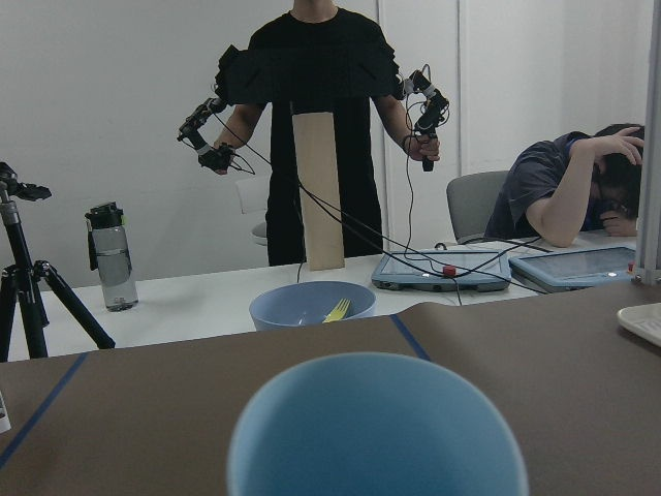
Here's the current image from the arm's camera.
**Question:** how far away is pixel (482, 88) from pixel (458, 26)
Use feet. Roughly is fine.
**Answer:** Going straight from pixel (458, 26) to pixel (482, 88) covers 1ft.

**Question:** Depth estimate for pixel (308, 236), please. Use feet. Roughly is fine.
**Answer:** The distance between the lens and pixel (308, 236) is 4ft.

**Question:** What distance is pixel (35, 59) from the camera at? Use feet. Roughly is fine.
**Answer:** From the lens, pixel (35, 59) is about 7ft away.

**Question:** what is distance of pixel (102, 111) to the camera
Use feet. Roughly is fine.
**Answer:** The distance from the camera to pixel (102, 111) is 7ft.

